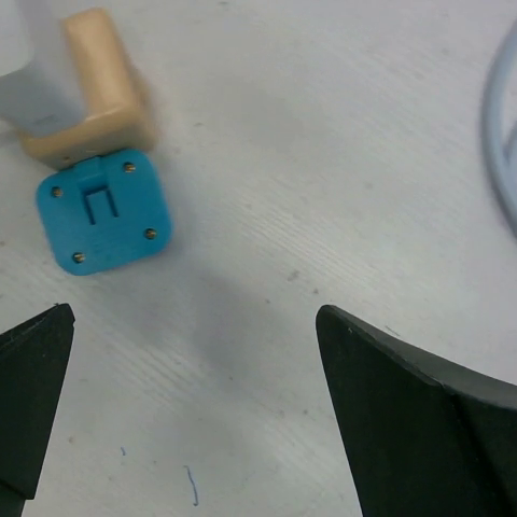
Query: How far should you strafe to line up with the beige socket @ (119,123)?
A) 0.035 m left B) 0.035 m right
Result: A)
Query: How far forward, along the gripper's axis, is the beige socket @ (119,123) from the tips of the jaws?
A) 0.060 m B) 0.143 m C) 0.221 m D) 0.092 m
Result: D)
